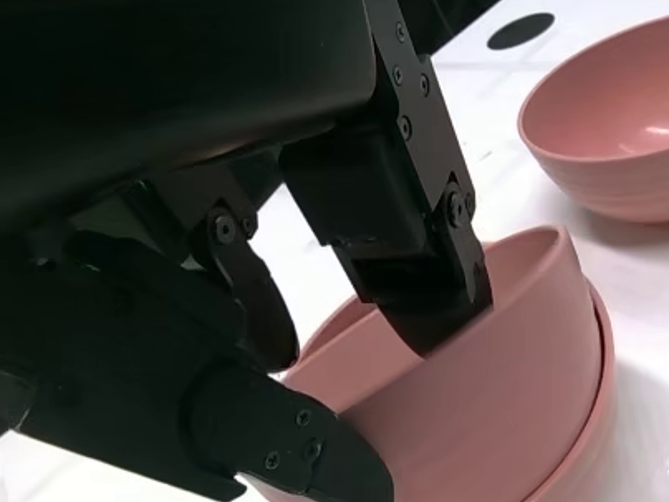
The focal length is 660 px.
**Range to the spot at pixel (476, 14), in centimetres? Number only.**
92.1

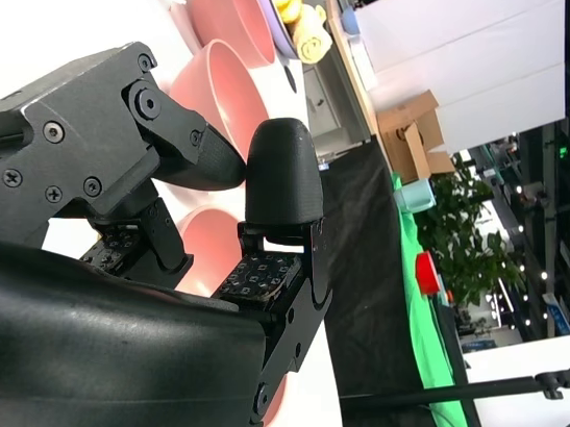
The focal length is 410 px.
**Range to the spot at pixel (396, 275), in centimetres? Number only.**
89.1

